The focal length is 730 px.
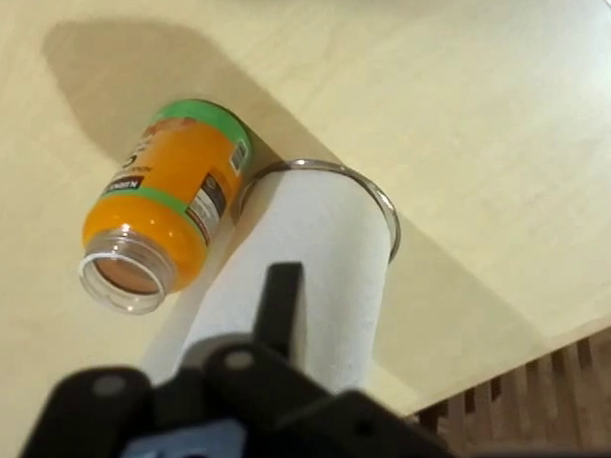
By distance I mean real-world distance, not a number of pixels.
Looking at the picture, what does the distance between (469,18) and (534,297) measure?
0.954 feet

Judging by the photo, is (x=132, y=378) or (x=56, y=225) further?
(x=56, y=225)

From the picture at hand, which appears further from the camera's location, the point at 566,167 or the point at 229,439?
the point at 566,167

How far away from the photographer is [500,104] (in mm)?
561

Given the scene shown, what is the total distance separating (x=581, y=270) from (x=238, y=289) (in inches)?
12.82

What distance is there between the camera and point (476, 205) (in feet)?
2.062

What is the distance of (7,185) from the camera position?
0.743m

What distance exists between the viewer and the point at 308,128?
0.616 m

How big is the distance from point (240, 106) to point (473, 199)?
8.45 inches

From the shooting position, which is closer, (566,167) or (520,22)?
(520,22)

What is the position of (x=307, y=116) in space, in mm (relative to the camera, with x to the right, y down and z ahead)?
(2, -93, 609)

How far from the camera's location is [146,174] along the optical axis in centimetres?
53.9

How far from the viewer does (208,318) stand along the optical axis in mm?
519

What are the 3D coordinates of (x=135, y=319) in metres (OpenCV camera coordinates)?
(-0.189, 0.101, 0.839)

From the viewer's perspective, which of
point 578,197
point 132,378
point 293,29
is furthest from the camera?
point 578,197

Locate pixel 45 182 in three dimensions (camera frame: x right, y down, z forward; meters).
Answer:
(-0.248, -0.045, 0.727)

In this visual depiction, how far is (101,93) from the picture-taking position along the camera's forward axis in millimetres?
641

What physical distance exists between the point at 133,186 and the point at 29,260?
33.2 centimetres

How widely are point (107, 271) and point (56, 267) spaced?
313 millimetres

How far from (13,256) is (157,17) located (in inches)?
14.17

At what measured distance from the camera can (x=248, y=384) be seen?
11.2 cm

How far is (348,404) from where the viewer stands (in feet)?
0.318

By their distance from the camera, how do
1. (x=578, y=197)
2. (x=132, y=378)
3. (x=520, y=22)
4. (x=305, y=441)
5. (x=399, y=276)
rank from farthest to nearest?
(x=399, y=276) → (x=578, y=197) → (x=520, y=22) → (x=132, y=378) → (x=305, y=441)
